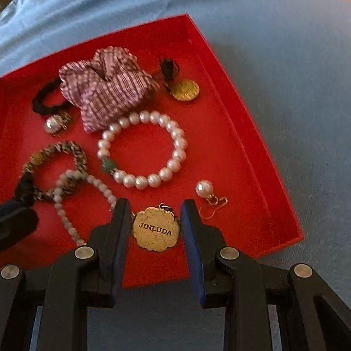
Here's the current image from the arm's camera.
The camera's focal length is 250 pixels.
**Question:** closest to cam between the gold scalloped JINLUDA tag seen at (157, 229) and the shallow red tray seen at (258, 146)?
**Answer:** Should be the gold scalloped JINLUDA tag.

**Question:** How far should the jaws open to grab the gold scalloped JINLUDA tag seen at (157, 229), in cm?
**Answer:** Probably around 2.2 centimeters.

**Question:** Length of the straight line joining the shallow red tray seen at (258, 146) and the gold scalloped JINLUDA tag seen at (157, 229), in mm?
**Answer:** Best guess: 83 millimeters.

